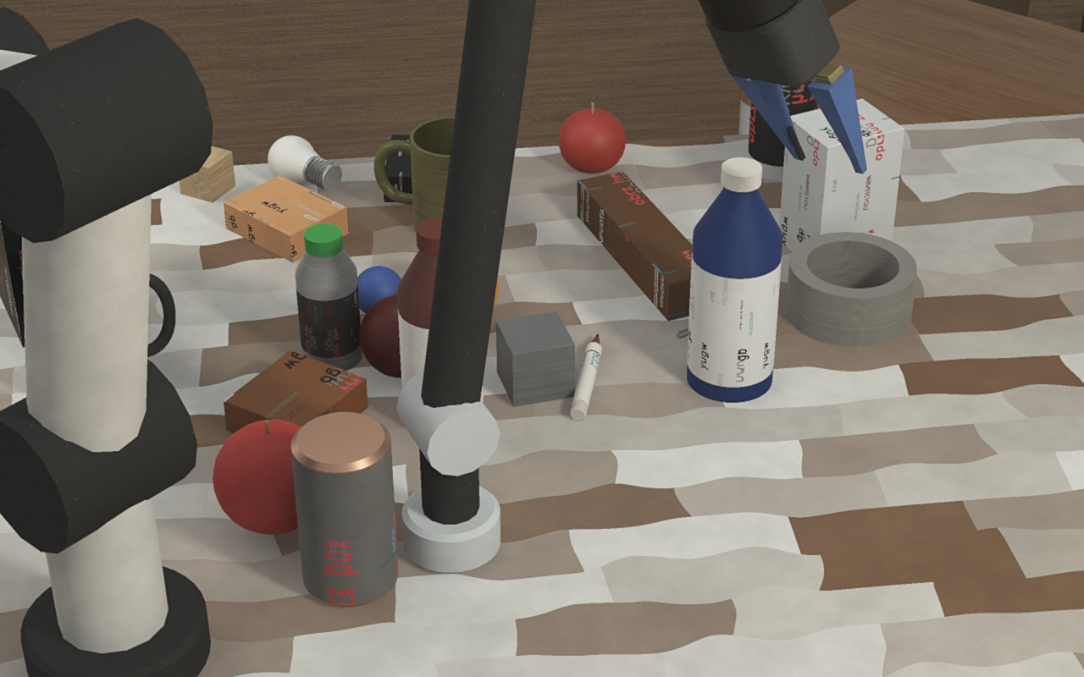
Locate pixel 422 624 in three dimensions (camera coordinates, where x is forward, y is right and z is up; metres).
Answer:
(1.340, -0.081, -0.193)

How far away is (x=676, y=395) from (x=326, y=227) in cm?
30.4

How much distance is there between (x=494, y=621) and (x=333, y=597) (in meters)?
0.11

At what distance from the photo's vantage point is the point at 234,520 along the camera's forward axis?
55.17 inches

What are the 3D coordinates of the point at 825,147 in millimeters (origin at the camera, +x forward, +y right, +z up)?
(1650, 235, 159)

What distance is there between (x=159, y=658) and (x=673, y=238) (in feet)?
2.06

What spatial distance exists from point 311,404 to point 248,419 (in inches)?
1.92

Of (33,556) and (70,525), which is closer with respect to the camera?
(70,525)

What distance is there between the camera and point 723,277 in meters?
1.49

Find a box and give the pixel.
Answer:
(834,183)

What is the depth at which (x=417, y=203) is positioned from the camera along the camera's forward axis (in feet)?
5.74

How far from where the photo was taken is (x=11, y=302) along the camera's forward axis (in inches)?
63.75

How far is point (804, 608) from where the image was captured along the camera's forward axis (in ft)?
4.44

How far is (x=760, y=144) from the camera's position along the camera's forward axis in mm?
1842

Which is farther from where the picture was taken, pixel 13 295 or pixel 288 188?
pixel 288 188

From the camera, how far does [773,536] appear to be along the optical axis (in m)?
1.42

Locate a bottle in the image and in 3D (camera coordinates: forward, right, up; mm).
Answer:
(734, 290), at (1497, 145, 36)

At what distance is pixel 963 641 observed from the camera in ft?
4.34

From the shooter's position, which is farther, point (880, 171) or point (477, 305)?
point (880, 171)
